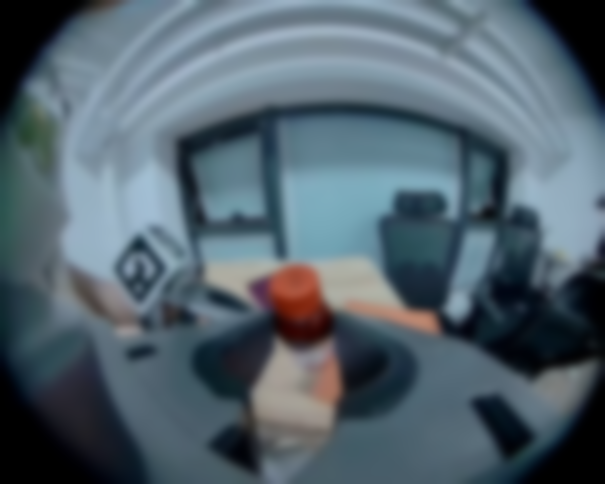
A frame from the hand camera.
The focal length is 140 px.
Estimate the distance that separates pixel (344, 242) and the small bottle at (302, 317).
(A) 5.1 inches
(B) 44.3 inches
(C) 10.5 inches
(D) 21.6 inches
B
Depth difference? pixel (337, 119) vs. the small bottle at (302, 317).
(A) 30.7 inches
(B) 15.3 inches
A
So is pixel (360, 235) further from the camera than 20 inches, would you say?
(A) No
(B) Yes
B
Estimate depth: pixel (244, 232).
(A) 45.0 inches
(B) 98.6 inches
A
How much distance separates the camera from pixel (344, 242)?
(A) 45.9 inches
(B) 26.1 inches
A
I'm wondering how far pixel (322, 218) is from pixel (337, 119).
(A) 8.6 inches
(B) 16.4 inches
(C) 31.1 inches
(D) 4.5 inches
C
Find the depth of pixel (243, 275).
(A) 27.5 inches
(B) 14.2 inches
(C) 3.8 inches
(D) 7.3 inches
A
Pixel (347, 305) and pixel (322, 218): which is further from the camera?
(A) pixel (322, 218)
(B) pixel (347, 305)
A
